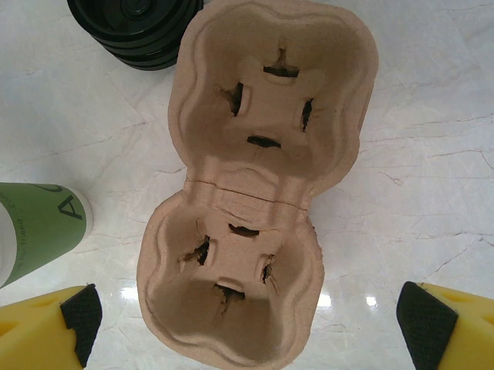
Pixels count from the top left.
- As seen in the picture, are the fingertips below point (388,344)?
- No.
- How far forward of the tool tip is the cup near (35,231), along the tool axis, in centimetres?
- 11.4 cm in the pointing direction.
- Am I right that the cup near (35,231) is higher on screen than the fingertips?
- Yes.
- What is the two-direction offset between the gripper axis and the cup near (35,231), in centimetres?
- The gripper should go 15.5 cm to the left and 5.5 cm down.
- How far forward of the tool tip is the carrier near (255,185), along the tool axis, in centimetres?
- 7.9 cm in the pointing direction.
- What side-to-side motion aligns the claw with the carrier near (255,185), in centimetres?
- It's 0.4 cm to the right.
